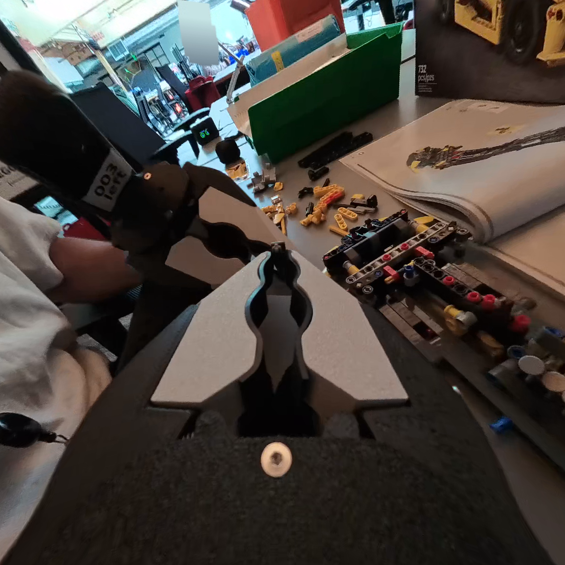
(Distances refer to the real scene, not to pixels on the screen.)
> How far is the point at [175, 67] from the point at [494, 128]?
194.0 inches.
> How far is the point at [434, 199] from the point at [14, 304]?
16.4 inches.
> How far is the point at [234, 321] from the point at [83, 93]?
63.3 inches.
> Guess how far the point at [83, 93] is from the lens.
44.9 inches.
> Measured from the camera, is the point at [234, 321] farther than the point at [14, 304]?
No.
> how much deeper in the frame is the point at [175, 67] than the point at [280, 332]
140.3 inches.
